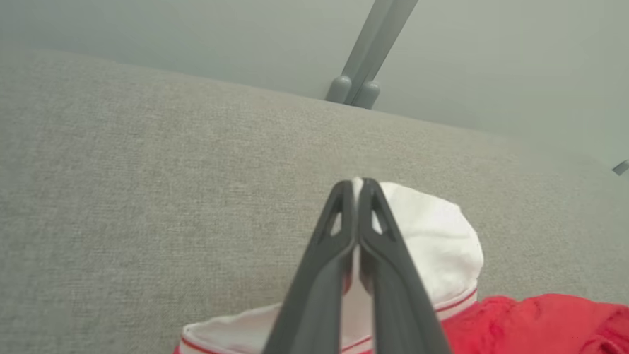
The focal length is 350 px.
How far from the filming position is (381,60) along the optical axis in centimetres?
66.3

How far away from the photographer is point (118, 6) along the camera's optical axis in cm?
51.3

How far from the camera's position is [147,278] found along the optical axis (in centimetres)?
19.0

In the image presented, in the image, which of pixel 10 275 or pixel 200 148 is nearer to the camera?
pixel 10 275

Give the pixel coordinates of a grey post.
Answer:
(384, 20)

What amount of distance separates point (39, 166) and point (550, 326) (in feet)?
1.187

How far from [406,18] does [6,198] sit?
0.605 m

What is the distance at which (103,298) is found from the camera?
177 millimetres

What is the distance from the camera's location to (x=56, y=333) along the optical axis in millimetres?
162

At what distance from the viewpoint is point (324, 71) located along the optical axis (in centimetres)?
65.9

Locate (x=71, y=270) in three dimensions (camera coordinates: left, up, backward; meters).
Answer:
(0.122, -0.047, -0.181)

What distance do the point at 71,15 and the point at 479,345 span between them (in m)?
0.649

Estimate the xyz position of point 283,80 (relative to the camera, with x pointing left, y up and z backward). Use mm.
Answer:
(57, 183, -659)

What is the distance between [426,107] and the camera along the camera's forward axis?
2.542 feet

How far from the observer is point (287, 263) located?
0.221 metres

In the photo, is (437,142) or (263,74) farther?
(263,74)

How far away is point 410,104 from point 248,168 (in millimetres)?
587

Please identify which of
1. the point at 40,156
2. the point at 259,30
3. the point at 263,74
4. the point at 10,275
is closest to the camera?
the point at 10,275
